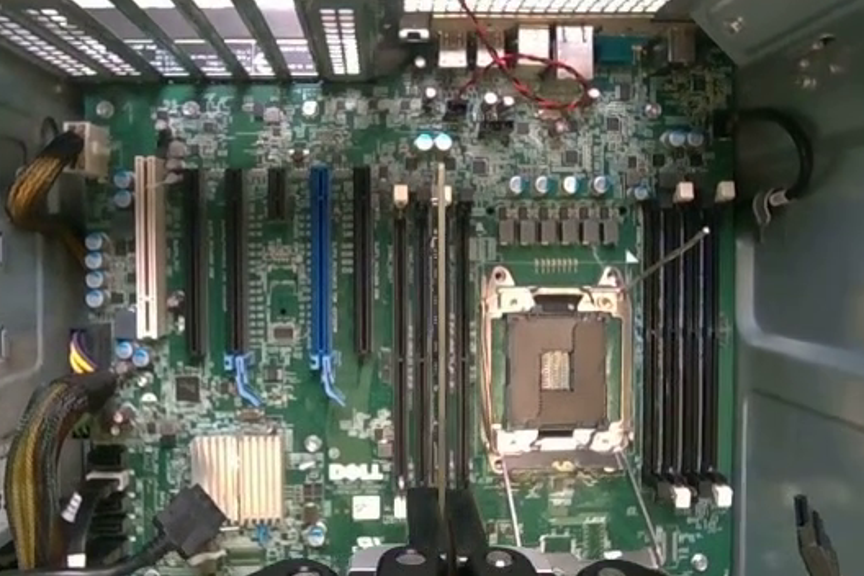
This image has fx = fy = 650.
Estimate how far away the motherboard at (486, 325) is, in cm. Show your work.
True size ≈ 31.3 cm
Edge pixels: (109, 346), (731, 312)
Size in the image = √((731 − 109)² + (346 − 312)²) = 623 px
Depth = focal length × true size / size in the image = 650 × 31.3 / 623 = 32.7 cm
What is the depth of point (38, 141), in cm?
28.9
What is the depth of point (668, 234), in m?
0.322
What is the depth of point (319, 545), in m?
0.323
